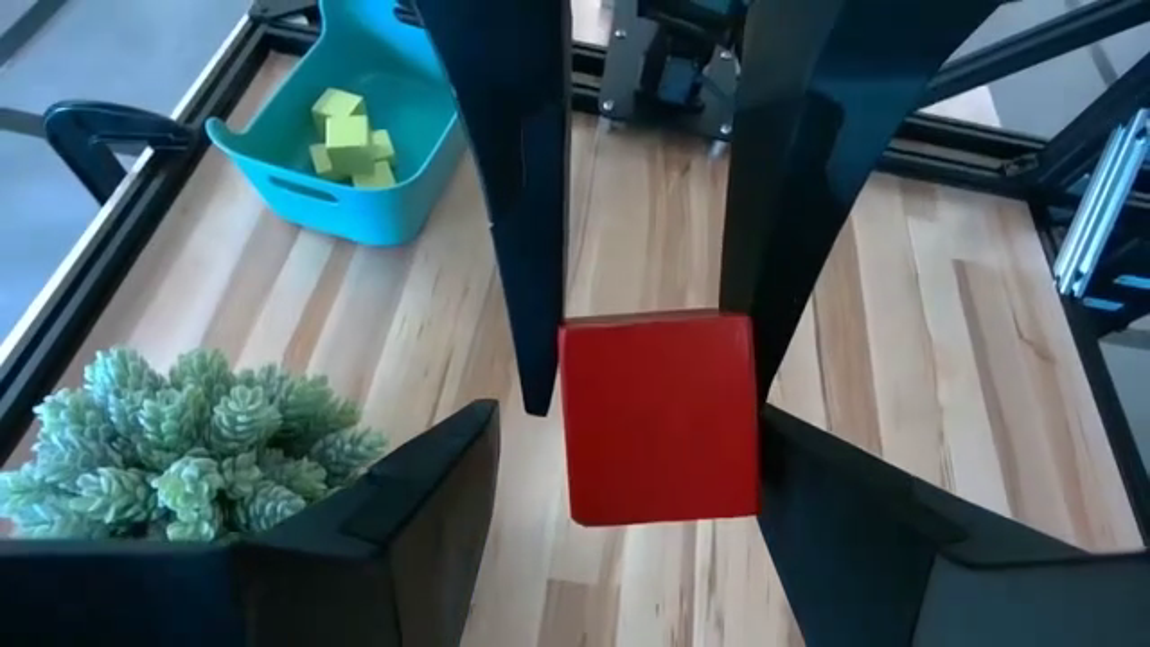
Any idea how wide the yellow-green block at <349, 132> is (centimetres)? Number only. 3.3
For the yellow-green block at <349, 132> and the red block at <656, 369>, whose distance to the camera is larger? yellow-green block
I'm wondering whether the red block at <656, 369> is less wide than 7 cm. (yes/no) Yes
